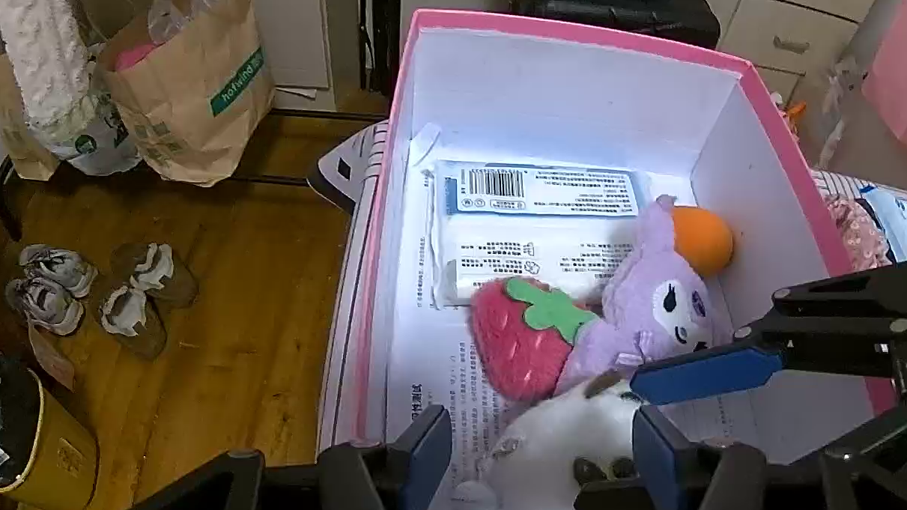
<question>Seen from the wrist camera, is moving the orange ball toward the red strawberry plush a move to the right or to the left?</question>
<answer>left</answer>
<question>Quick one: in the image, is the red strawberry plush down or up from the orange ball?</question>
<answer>down</answer>
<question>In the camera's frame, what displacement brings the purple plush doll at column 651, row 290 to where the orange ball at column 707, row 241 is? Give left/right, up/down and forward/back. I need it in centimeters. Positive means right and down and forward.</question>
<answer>[4.6, -2.9, 5.5]</answer>
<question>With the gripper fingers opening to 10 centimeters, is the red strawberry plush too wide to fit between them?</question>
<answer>No.</answer>
